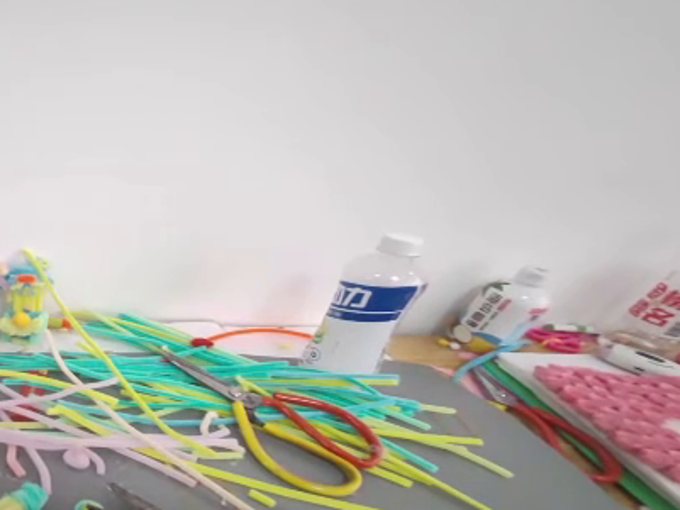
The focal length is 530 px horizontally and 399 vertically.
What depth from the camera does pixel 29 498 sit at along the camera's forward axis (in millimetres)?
283

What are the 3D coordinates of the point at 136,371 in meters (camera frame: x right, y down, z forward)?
(-0.168, 0.143, 0.465)

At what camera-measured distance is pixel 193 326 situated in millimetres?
609

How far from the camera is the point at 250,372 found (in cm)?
51.5

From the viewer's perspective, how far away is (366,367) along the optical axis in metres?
0.547

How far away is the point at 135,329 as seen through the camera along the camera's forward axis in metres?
0.515

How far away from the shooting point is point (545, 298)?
754mm

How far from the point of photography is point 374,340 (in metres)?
0.537

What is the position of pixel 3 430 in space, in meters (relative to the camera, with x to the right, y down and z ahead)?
(-0.225, 0.176, 0.331)

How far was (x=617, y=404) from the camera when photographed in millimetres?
685

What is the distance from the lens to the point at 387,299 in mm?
517
